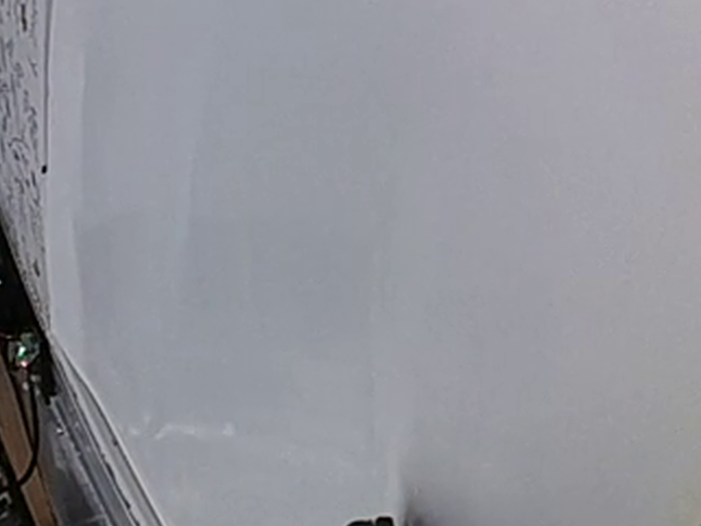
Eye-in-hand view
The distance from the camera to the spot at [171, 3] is 21.3 centimetres.
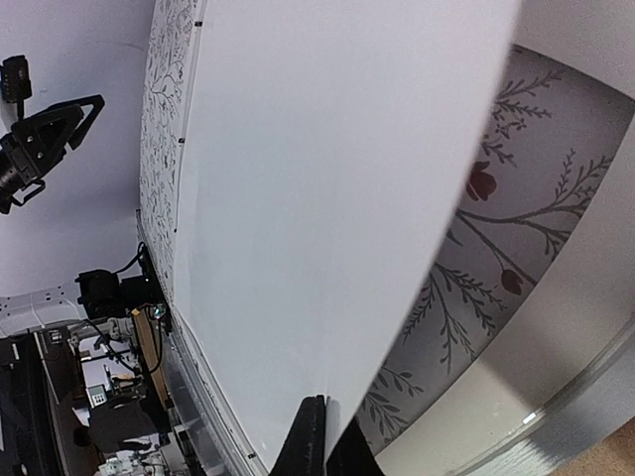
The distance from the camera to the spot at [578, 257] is 7.1 centimetres.
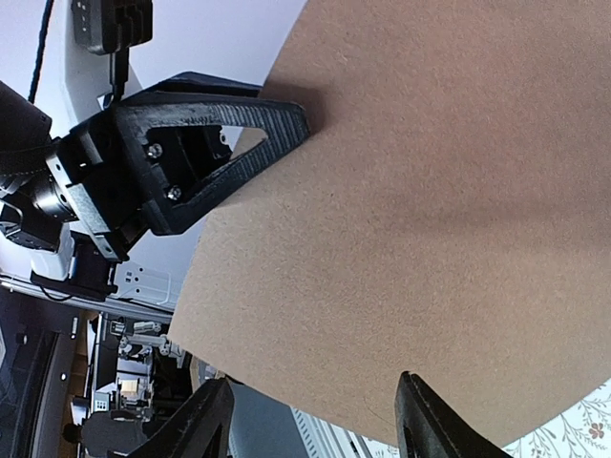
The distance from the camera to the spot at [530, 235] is 12.3 centimetres.
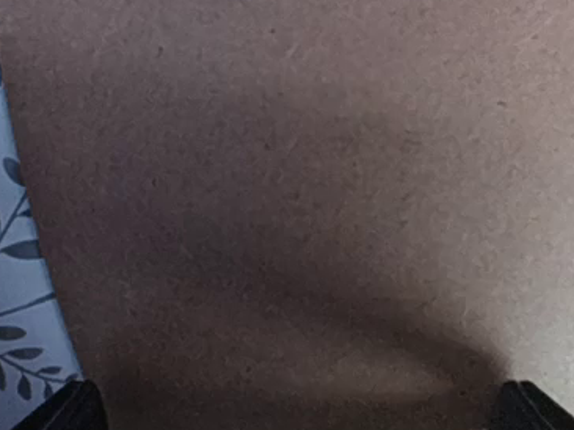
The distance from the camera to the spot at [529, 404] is 8.5 centimetres.
